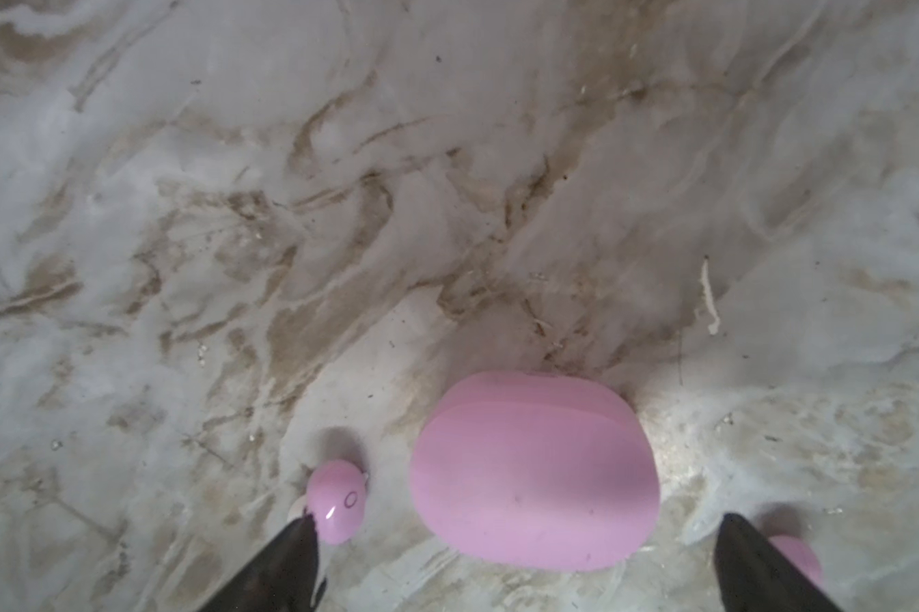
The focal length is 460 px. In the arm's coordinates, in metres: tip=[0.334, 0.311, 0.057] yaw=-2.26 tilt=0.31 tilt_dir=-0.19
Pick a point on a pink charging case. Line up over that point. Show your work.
Pink charging case: at (534, 481)
Where the gripper would land: (519, 500)
Error right in the image ≈ 0.003 m
Error up in the image ≈ 0.005 m
Image right, in the arm's axes = (cos(yaw), sin(yaw)) = (cos(-2.26), sin(-2.26)) = (-0.636, -0.772)
Image up, in the arm's axes = (-sin(yaw), cos(yaw)) = (0.772, -0.636)
Move = error right × image right + error up × image up = 0.003 × (-0.636, -0.772) + 0.005 × (0.772, -0.636) = (0.002, -0.005) m
Target = tip + move = (0.334, 0.311) + (0.002, -0.005) = (0.336, 0.306) m
Length of the move = √(0.002² + (-0.005)²) = 0.005 m
Lined up already (within 0.02 m)? 0.005 < 0.02, so yes
